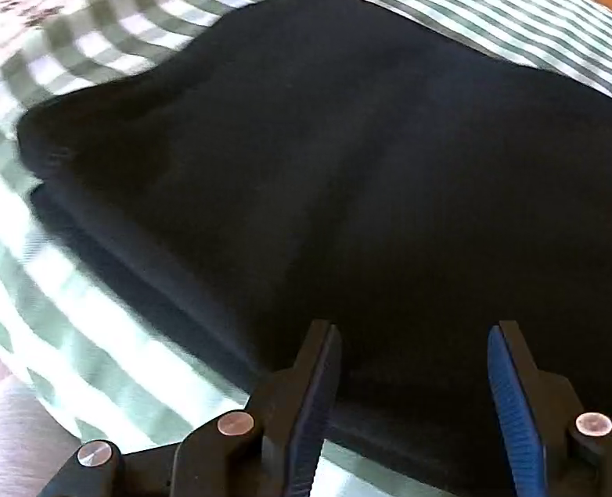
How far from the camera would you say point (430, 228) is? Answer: Around 6 in.
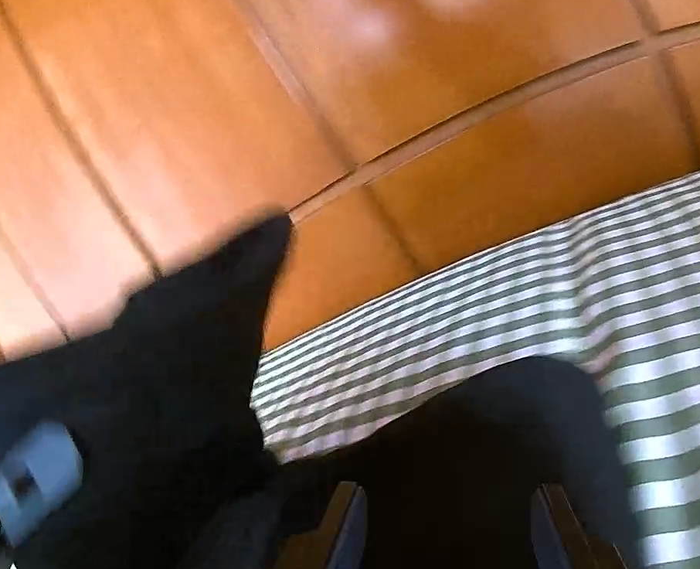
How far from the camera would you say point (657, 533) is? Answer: Around 6 in.
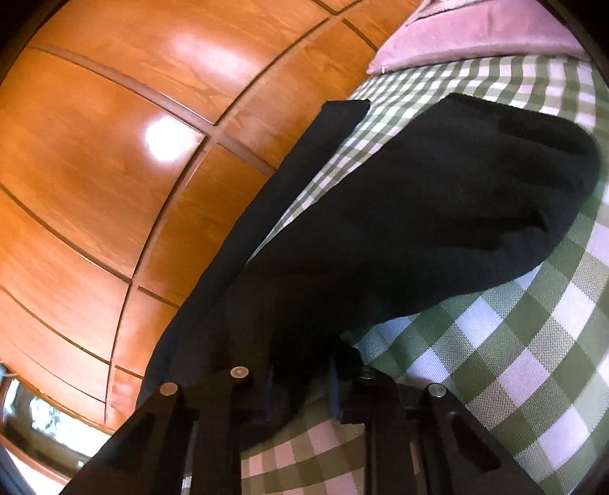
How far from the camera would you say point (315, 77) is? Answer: Around 14 in.
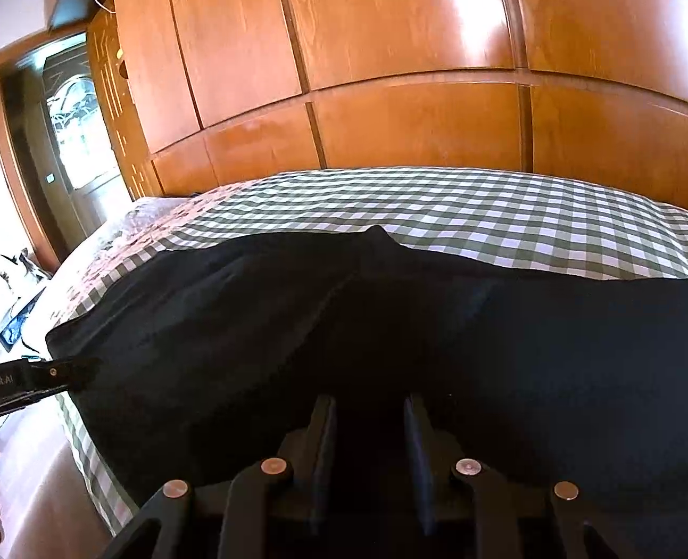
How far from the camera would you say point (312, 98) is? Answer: Around 22 in.
